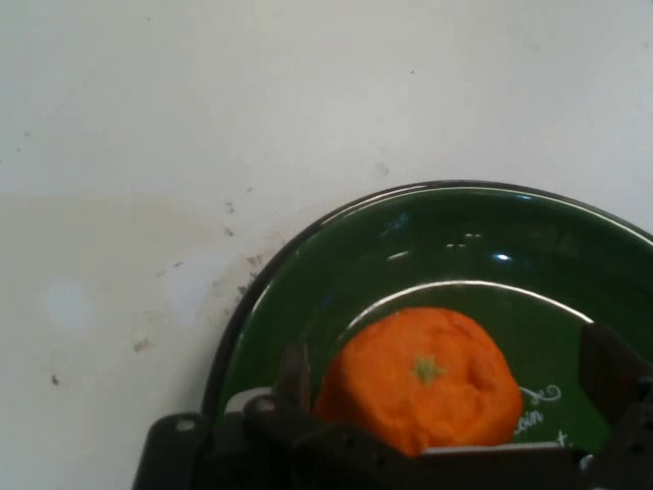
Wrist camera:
Find a can and give the pixel. Write "can't see it" for anything that's not in the picture.
can't see it
How much distance separates the camera from the green plate seen at [306, 295], in meters? Write "can't see it" for anything that's not in the picture.
Approximately 0.231 m
I need to know which is nearer the camera, pixel [416, 112] or pixel [535, 343].
Pixel [535, 343]
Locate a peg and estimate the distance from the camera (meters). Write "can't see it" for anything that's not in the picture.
can't see it
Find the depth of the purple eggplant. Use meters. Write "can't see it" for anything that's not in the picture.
can't see it
